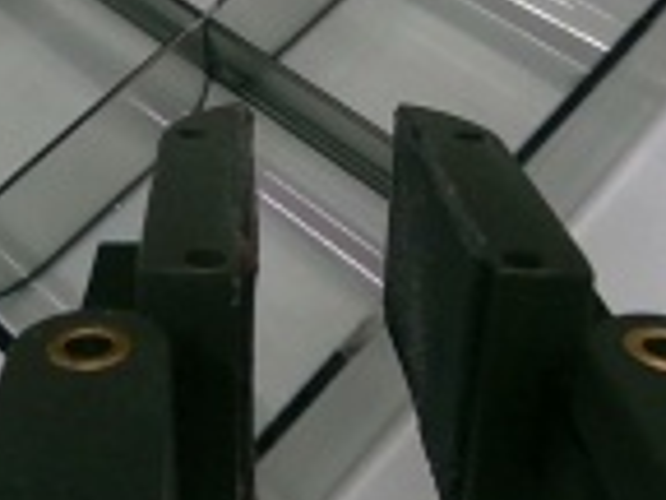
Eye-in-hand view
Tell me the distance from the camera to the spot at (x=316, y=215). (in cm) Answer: ~17.1 cm
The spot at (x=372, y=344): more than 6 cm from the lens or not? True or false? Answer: true
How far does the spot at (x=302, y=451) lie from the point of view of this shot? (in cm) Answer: ~12.1 cm
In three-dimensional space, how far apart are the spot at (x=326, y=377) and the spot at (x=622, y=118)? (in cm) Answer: ~7.5 cm
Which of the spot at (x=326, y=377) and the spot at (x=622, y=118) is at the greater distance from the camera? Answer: the spot at (x=622, y=118)
